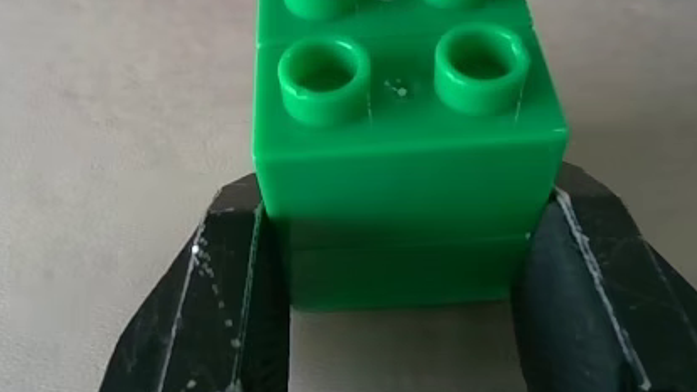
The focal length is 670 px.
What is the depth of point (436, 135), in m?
0.071
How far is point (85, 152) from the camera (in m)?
0.117
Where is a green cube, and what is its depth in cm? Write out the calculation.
Pixel: (409, 125)
Edge pixels: (254, 133), (559, 108)
Apparent span = sqrt((559 - 254)^2 + (133 - 108)^2) = 306 px
Real span ≈ 3.3 cm
Distance = focal length * real span / apparent span = 670 * 3.3 / 306 = 7.2 cm
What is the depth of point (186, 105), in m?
0.121
